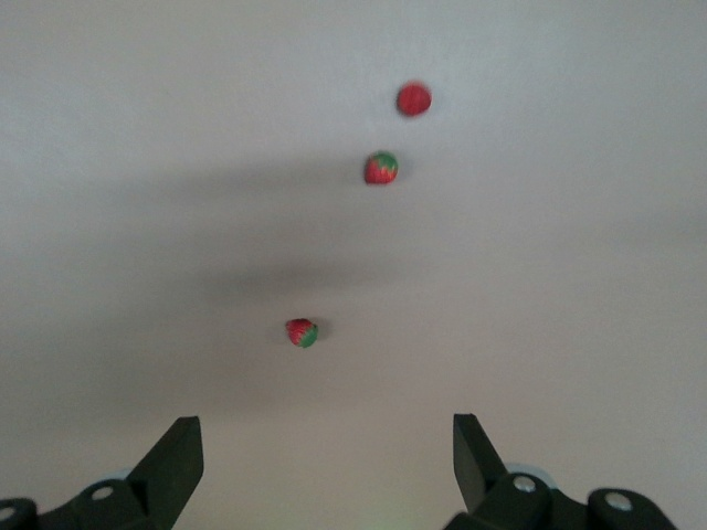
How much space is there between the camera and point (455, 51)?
41.3 cm

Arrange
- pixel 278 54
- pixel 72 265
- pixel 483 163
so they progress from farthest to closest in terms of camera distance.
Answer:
pixel 72 265
pixel 483 163
pixel 278 54

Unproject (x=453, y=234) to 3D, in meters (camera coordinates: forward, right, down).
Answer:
(0.472, 0.107, -0.035)

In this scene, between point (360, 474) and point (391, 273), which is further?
point (360, 474)

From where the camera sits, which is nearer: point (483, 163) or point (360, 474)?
point (483, 163)

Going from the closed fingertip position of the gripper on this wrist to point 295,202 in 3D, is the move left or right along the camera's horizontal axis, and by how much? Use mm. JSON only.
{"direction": "left", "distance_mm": 55}

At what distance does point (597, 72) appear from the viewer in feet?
1.374

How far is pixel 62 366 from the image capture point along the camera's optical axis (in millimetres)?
525

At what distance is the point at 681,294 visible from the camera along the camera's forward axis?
495 millimetres

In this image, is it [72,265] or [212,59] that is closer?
[212,59]

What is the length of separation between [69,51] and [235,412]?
438mm

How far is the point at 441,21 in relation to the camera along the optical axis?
0.405m

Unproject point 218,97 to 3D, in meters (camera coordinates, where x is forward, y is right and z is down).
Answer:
(0.427, -0.139, -0.170)

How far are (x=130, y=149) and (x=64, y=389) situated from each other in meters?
0.322

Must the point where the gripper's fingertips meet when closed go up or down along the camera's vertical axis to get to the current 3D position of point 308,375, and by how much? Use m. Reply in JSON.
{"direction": "down", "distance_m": 0.076}

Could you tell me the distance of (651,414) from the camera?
0.550m

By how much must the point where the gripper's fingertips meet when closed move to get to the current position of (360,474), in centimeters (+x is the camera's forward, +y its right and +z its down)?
(41.6, 1.7, 22.3)

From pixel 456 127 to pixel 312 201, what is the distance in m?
0.169

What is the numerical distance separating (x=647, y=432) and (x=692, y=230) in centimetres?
27.4

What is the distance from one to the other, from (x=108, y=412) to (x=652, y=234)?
69.1cm

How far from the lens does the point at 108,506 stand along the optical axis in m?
0.099

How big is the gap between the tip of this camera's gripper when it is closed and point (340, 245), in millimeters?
324

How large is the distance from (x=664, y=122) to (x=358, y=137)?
31.4 centimetres

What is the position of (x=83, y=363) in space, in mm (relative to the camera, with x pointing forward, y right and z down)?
(524, -338, 120)

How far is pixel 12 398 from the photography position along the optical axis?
53.9 centimetres

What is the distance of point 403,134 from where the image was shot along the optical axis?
43.8 centimetres

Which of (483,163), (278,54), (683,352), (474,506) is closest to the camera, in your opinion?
(474,506)
